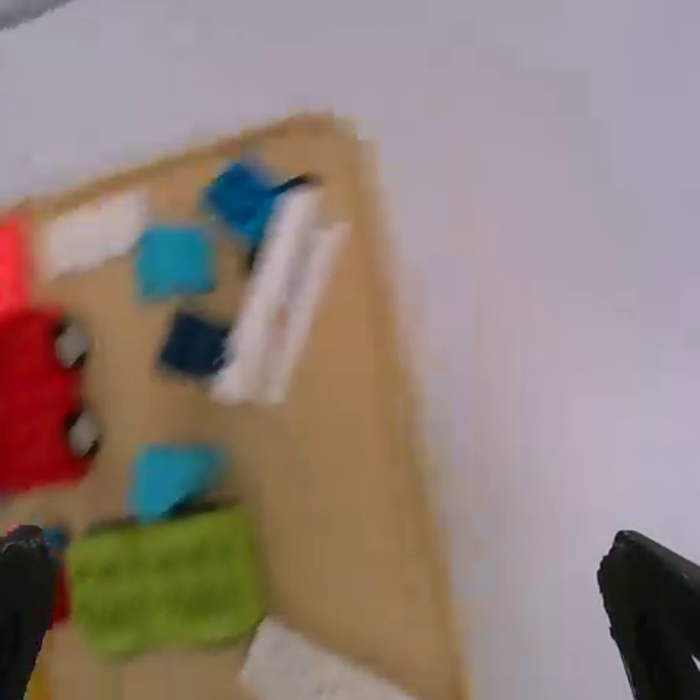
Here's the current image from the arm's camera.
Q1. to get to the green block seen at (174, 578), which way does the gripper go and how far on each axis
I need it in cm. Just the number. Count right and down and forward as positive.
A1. -6.9, +13.4, +11.9

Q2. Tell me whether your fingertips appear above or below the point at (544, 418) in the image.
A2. below

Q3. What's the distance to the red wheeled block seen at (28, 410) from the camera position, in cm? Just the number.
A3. 29.4

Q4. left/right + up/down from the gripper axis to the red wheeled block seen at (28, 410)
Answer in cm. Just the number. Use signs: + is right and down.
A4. -15.4, +8.2

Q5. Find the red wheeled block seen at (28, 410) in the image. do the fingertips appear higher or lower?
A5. lower

